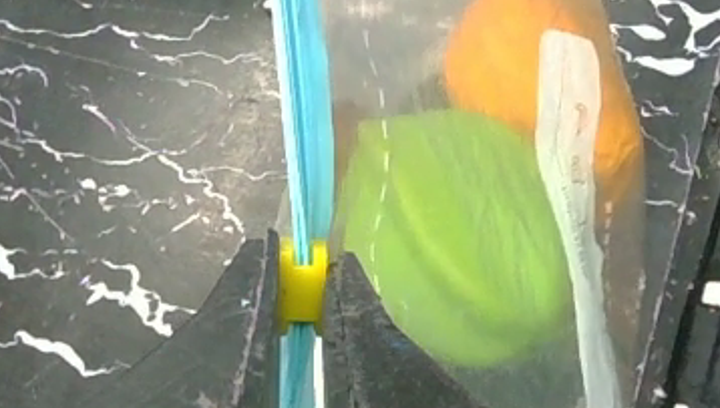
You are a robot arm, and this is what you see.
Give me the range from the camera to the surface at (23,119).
50.3 cm

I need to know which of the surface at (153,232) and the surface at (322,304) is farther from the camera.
The surface at (153,232)

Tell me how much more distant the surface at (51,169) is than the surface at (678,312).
9.3 cm

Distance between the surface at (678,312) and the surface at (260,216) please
20.6 cm

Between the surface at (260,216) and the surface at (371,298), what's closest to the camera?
The surface at (371,298)

